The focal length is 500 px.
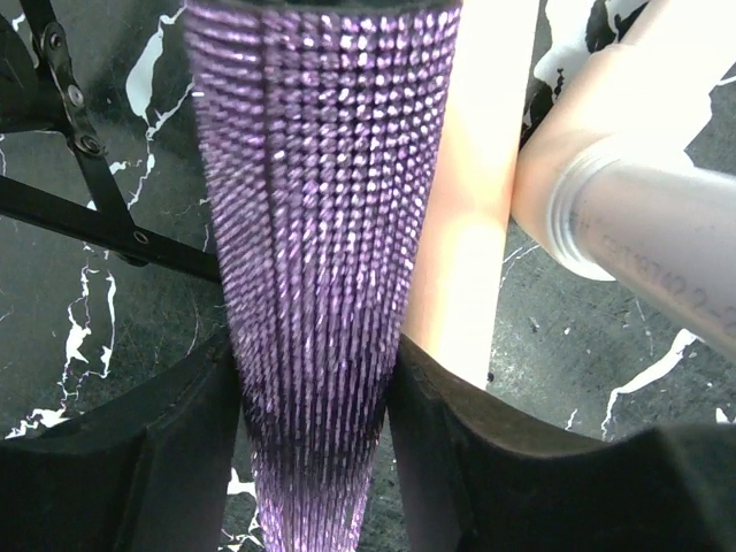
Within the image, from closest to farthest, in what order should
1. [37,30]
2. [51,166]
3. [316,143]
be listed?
[316,143] < [37,30] < [51,166]

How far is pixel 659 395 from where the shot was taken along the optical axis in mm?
188

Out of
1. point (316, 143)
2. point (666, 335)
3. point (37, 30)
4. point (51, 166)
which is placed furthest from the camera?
point (666, 335)

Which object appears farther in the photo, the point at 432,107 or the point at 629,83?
the point at 629,83

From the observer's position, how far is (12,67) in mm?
81

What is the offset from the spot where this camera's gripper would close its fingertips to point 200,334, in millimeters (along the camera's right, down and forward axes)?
(-45, 2, 30)

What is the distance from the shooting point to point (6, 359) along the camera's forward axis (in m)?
0.181

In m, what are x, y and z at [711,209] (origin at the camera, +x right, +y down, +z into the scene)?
(0.052, -0.010, 0.080)

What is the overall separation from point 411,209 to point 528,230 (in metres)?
0.065

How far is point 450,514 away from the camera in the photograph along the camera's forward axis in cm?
7.7

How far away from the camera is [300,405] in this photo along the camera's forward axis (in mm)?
106

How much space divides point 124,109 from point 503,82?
4.48 inches

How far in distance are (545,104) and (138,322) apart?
155 millimetres

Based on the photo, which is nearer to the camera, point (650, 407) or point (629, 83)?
point (629, 83)

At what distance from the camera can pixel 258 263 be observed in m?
0.084

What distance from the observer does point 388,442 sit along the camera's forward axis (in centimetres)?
19.4

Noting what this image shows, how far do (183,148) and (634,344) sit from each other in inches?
6.59

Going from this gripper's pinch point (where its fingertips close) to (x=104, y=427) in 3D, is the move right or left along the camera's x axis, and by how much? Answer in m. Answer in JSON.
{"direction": "left", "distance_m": 0.023}

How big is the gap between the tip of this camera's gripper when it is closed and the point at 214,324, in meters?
0.049

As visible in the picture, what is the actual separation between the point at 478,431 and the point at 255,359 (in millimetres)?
47

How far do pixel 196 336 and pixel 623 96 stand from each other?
0.151m

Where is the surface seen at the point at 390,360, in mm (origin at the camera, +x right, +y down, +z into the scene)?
(5, 19, 114)

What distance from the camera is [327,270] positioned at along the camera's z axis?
0.084 m

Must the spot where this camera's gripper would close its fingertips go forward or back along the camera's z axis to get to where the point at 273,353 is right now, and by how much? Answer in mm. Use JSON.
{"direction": "back", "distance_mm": 51}

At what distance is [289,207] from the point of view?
7.6 centimetres

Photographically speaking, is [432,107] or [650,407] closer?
[432,107]

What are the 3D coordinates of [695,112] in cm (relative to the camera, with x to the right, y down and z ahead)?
(8.2, -4.1, 13.3)
